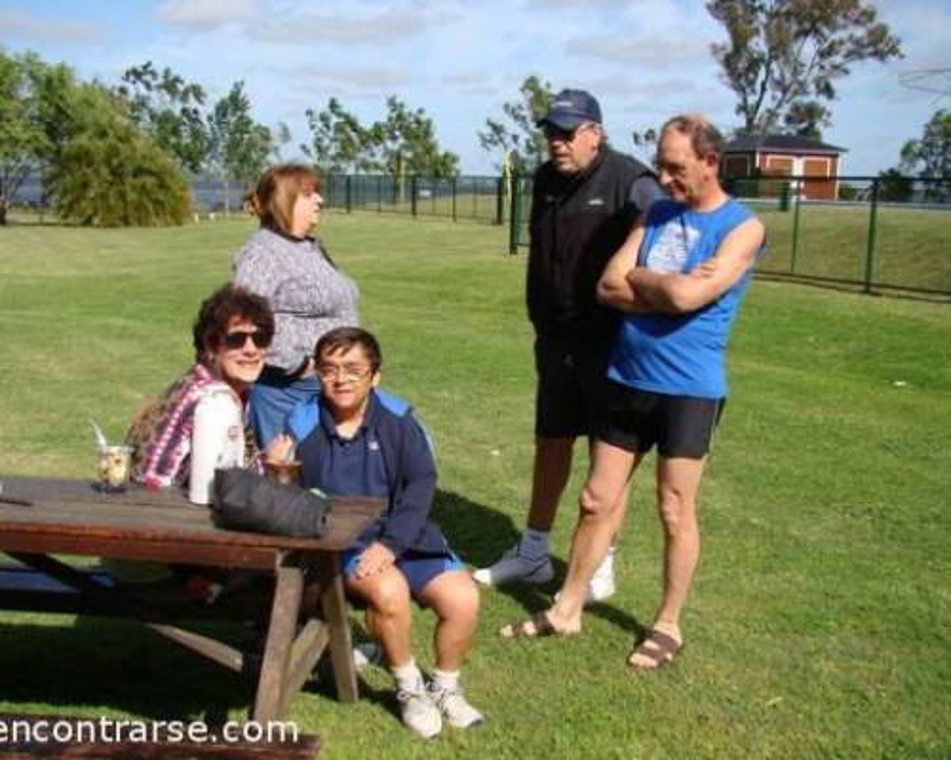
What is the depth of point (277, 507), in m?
3.160
